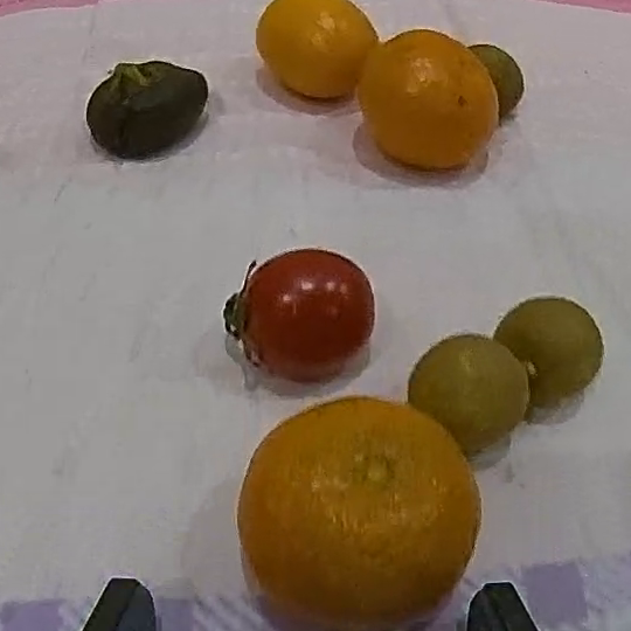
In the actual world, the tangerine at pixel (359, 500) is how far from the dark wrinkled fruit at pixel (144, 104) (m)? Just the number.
0.139
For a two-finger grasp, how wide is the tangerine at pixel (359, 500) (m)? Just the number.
0.040
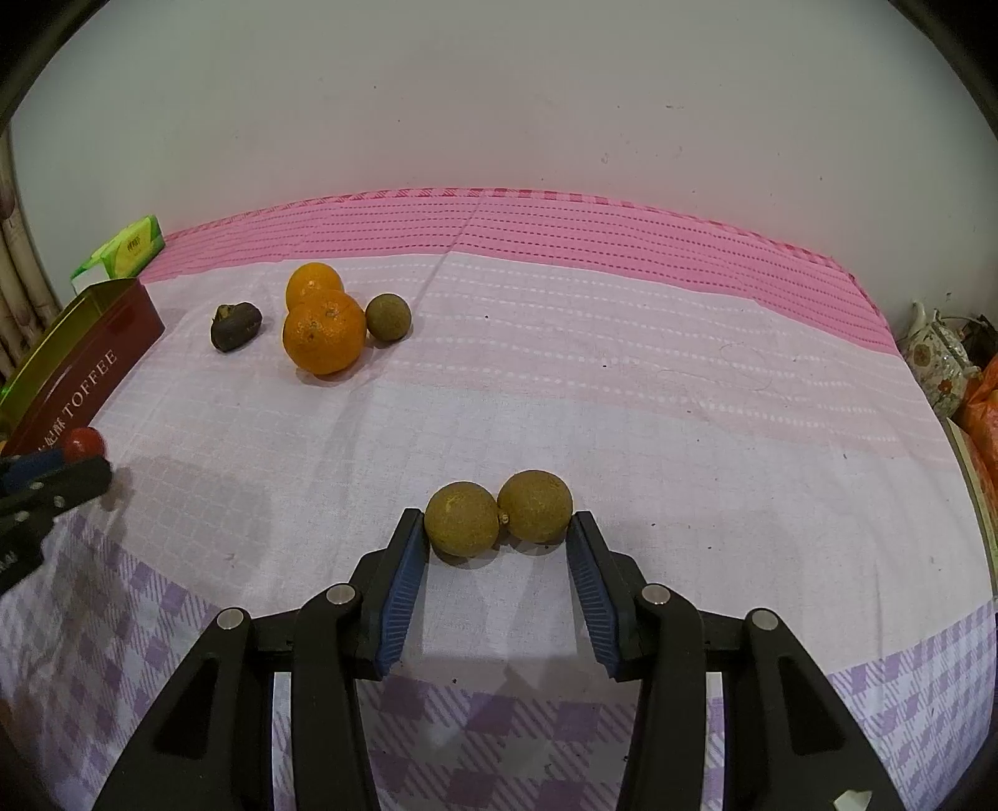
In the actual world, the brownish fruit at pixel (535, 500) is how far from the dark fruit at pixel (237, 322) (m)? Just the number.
0.196
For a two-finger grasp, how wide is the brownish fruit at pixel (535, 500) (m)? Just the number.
0.022
